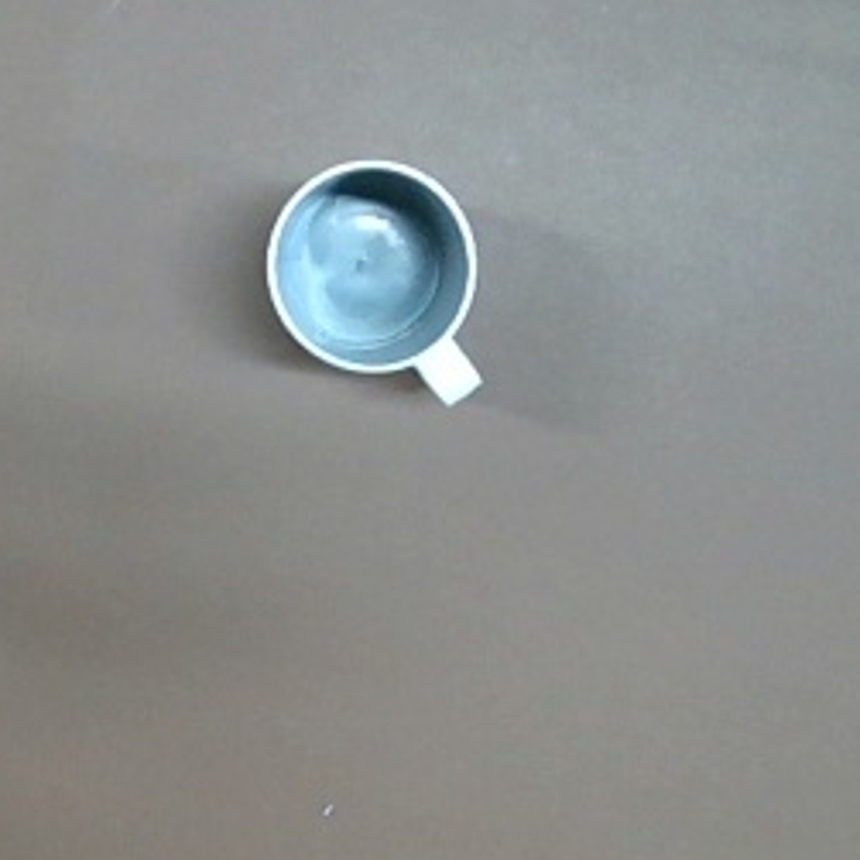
Let me know whether the cup near 375,248 exceeds 20 cm in width. (Y/N)
N.
